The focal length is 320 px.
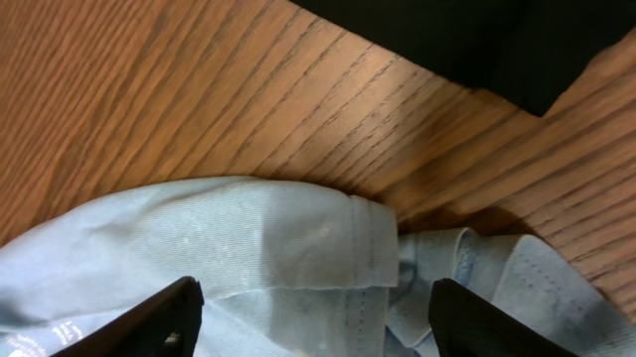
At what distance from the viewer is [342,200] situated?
0.117 metres

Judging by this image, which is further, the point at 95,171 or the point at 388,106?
the point at 95,171

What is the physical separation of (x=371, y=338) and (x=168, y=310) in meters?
0.074

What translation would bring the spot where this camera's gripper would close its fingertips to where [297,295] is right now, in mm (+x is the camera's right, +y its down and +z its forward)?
(-7, 13, 35)

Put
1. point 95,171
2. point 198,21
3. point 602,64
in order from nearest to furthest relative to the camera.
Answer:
1. point 602,64
2. point 198,21
3. point 95,171

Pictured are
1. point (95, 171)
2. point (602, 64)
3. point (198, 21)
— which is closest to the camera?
point (602, 64)

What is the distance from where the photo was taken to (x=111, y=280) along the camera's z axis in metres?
0.172

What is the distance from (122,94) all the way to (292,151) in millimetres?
94

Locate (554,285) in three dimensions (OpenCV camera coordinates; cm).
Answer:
(8.9, 4.0, 11.9)

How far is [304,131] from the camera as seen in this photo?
136 millimetres

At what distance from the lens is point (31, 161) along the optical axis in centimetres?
19.2

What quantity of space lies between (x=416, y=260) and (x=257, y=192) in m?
0.068

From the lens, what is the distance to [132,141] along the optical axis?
16.5 centimetres

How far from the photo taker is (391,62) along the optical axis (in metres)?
0.120

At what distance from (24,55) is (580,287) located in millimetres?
284

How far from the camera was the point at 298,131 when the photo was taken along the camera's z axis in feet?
0.450

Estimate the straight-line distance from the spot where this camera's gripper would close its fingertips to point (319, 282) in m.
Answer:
0.024

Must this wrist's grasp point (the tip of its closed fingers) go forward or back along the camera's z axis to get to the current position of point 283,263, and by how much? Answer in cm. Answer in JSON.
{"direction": "forward", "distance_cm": 3.3}

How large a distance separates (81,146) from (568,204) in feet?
0.754

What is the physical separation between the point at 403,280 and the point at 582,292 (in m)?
0.064

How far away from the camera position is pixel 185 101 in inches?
5.93

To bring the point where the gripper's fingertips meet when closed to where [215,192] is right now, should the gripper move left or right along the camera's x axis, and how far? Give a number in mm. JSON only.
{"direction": "left", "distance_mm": 43}

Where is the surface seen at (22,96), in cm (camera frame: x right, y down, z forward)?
(-16.7, -4.6, 18.2)

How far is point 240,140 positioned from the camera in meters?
0.146

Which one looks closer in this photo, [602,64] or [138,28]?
[602,64]

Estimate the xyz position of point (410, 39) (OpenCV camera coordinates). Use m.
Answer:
(0.034, -0.049, 0.114)
